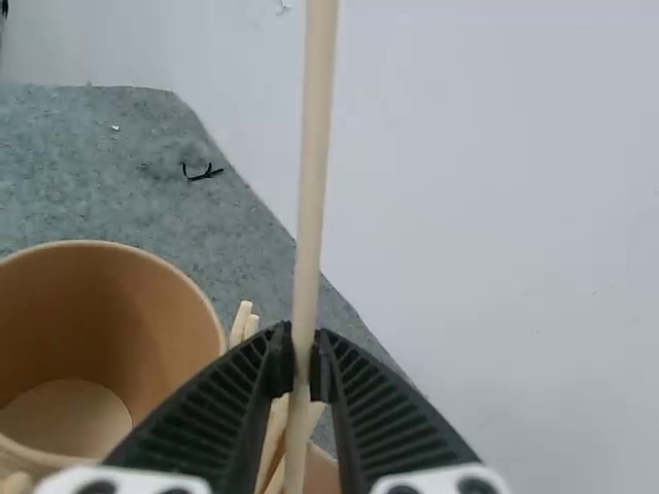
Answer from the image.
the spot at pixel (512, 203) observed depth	35.0 cm
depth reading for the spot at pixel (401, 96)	39.5 cm
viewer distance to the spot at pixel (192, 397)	9.4 cm
